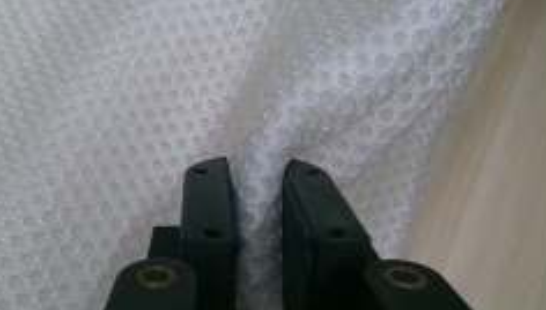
how far apart the cloth near (15, 98) and the surface at (325, 93)
In millimetres, please. No need to be exact. Answer in a sentence.
distance from the cloth near (15, 98) to the surface at (325, 93) is roughly 90 millimetres
Checking: how far is the cloth near (15, 98) from my camera right now in millimetres? No need to be exact. Answer in a sentence.
The estimated depth of the cloth near (15, 98) from the camera is 139 millimetres.
Who is nearer to the camera, the surface at (276, 234) or the surface at (214, 38)? Answer in a sentence.
Of the surface at (276, 234) and the surface at (214, 38), the one in front from the camera's view is the surface at (276, 234).
The surface at (176, 91) — depth in millimetres? No need to be exact. Answer in a sentence.
The distance from the camera to the surface at (176, 91) is 142 millimetres.
At what distance from the camera does the surface at (322, 35) appear in millimetres? No need to be exact. Answer in a sentence.
In this image, the depth of the surface at (322, 35) is roughly 122 millimetres.
How far does the camera sit from the surface at (510, 133) in millimetres? No need to be exact. Answer in a sentence.
The depth of the surface at (510, 133) is 182 millimetres.
What is the distance between the surface at (214, 38) and the surface at (507, 255), measured point to point in millimetres? No need to be exact. Answer in a sentence.
distance from the surface at (214, 38) to the surface at (507, 255) is roughly 113 millimetres
